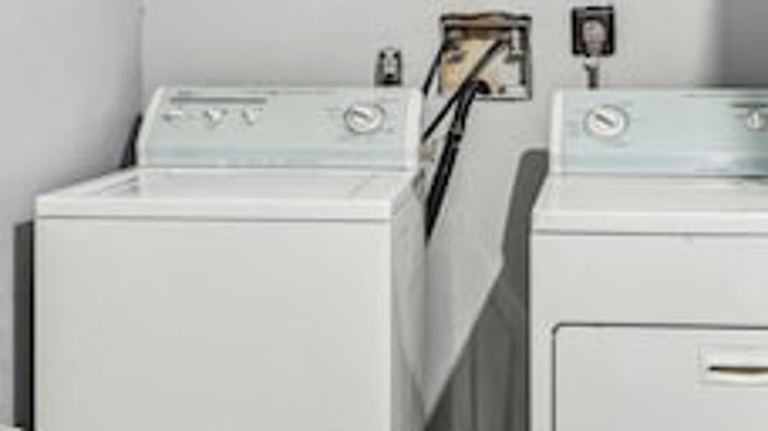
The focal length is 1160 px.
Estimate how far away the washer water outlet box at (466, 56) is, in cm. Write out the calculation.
Endpoints: (435, 60), (532, 60)
Actual span ≈ 22.8 cm
Span in the image = 532 − 435 = 97 px
Distance = focal length × actual span ÷ span in the image = 1160 × 22.8 ÷ 97 = 272.7 cm
